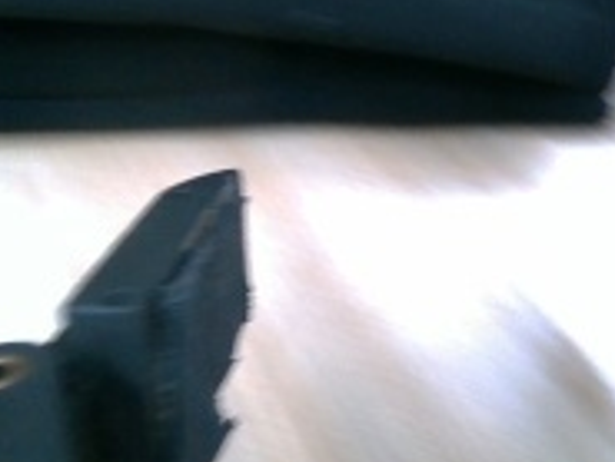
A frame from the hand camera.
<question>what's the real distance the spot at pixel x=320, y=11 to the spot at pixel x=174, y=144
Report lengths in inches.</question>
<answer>~1.5 in.</answer>
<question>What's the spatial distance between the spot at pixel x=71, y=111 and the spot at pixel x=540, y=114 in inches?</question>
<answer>~3.6 in.</answer>
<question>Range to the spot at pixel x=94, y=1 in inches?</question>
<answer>~5.4 in.</answer>
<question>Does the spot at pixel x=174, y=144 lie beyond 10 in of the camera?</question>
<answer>Nope.</answer>
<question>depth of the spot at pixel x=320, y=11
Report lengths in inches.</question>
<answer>~5.2 in.</answer>
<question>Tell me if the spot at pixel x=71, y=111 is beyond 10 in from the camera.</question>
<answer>Nope.</answer>
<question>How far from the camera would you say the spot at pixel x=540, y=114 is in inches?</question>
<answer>~5.4 in.</answer>
